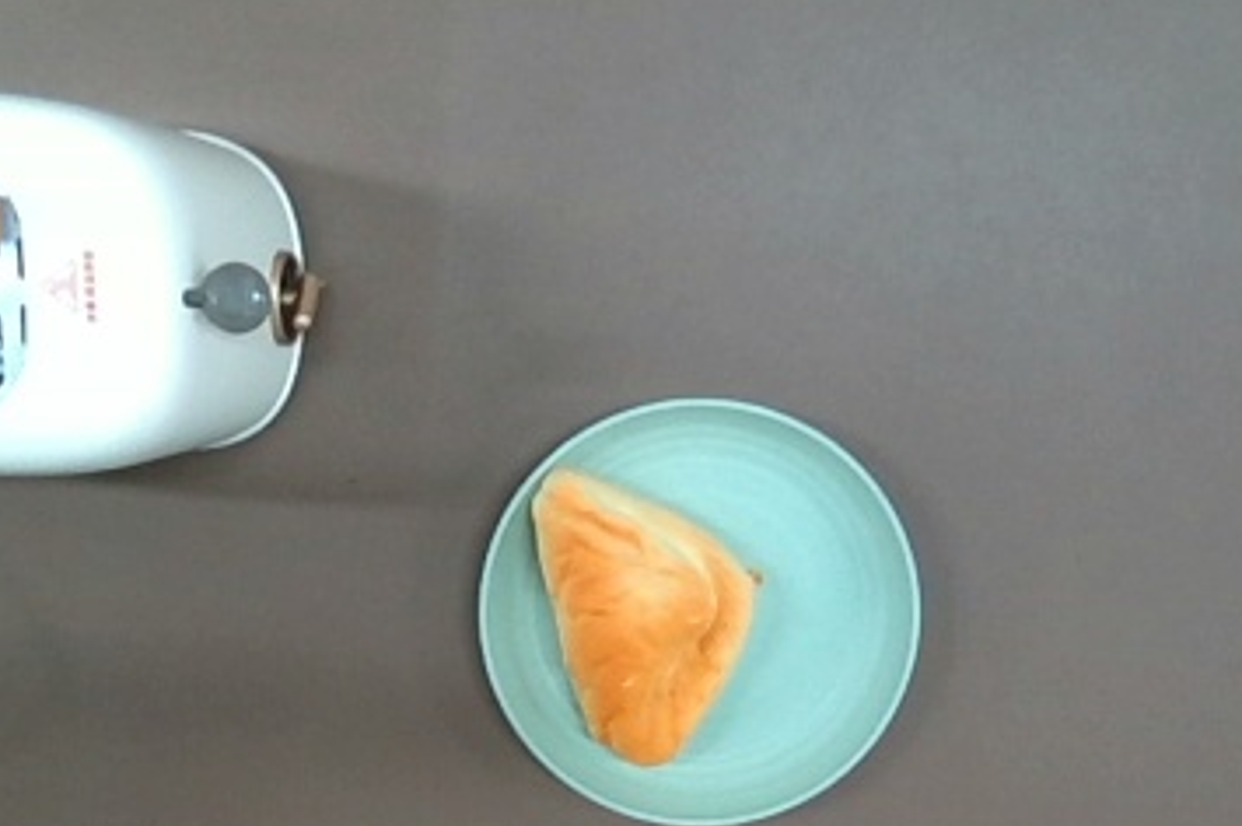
Would the pale green plate seen at [823, 673] overhang the gripper less than the triangular pastry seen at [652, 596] does?
no
With x growing to the right, is centre_x minus the pale green plate seen at [823, 673]'s x greater than zero?
no
Which half of the photo, right or left, would you crop off to keep the part of the pale green plate seen at [823, 673]?
left
